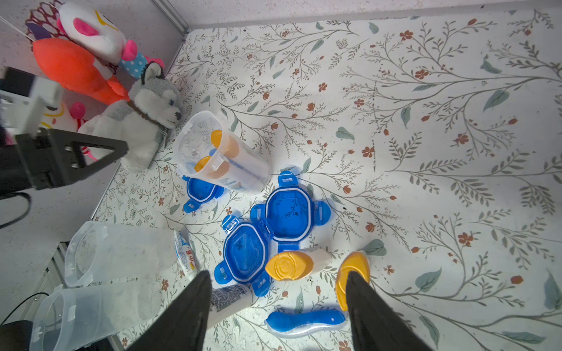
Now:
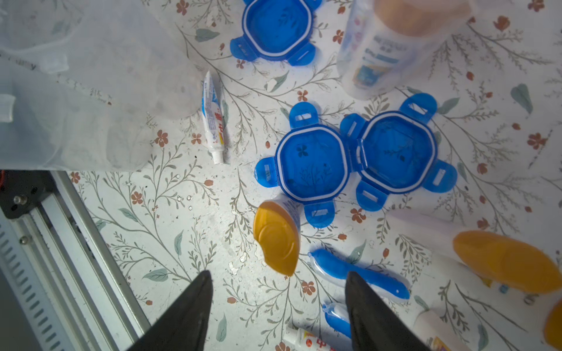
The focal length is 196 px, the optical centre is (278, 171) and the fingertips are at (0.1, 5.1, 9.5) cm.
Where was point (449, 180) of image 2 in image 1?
[326, 211]
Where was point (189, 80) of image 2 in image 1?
[171, 239]
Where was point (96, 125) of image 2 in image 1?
[131, 297]
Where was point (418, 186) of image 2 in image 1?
[311, 227]
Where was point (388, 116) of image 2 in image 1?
[274, 194]
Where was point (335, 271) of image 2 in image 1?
[284, 326]
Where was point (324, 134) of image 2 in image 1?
[245, 227]
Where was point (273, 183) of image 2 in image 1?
[229, 279]
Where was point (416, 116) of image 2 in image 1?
[289, 184]
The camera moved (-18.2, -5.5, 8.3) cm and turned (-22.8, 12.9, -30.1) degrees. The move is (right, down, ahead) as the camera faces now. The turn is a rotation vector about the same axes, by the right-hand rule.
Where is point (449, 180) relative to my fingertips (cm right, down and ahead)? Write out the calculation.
Match in image 1: (326, 211)
Lens distortion: small
Without the rotation = (326, 211) rotated by (22.8, -12.9, 30.1) degrees = (276, 142)
Parallax in x = 276 - 449 = -173 px
Pixels from centre = 276 - 278 = -2 px
Depth = (focal length × move right - pixels from centre × move ahead) / parallax = (196 × (-18.2) - (-2) × 8.3) / (-173) = (-3567.2 - (-16.6)) / (-173) = -3550.6 / (-173) = 20.5 cm
Right of the camera ≈ 17.8 cm
Down from the camera ≈ 0.8 cm
Offset = (right, down, depth) - fingertips = (17.8, 0.8, 20.5) - (0.1, 5.1, 9.5) = (17.7, -4.3, 11.0) cm
Would the fingertips close on that exact spot? no
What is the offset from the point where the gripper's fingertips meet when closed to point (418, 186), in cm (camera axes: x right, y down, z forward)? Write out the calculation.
Match in image 1: (311, 227)
Lens distortion: small
Without the rotation = (311, 227) rotated by (22.8, -12.9, 30.1) degrees = (256, 148)
Parallax in x = 256 - 418 = -162 px
Pixels from centre = 256 - 278 = -22 px
Depth = (focal length × move right - pixels from centre × move ahead) / parallax = (196 × (-18.2) - (-22) × 8.3) / (-162) = (-3567.2 - (-182.6)) / (-162) = -3384.6 / (-162) = 20.9 cm
Right of the camera = (x - centre x) × depth / focal length = (418 - 278) × 20.9 / 196 = 14.9 cm
Down from the camera = (y - centre y) × depth / focal length = (186 - 171) × 20.9 / 196 = 1.6 cm
Offset = (right, down, depth) - fingertips = (14.9, 1.6, 20.9) - (0.1, 5.1, 9.5) = (14.8, -3.5, 11.4) cm
Would the fingertips close on that exact spot? no
